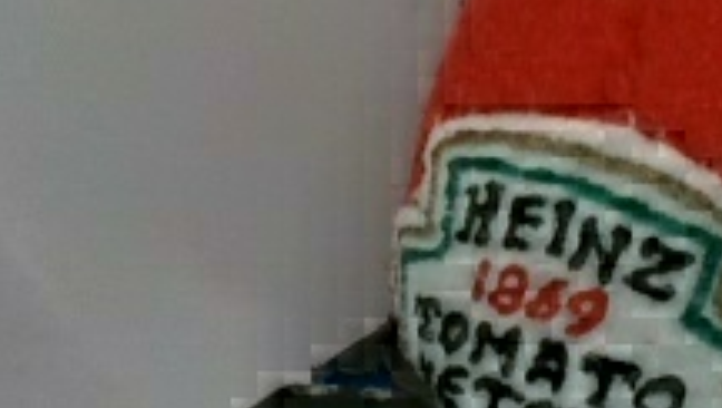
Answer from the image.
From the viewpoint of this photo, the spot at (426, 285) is 141 mm away.
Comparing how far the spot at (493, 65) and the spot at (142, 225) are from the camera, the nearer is the spot at (493, 65).
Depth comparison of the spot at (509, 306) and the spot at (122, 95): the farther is the spot at (122, 95).
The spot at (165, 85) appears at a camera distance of 170 mm.
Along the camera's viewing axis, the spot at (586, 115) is 132 mm out.
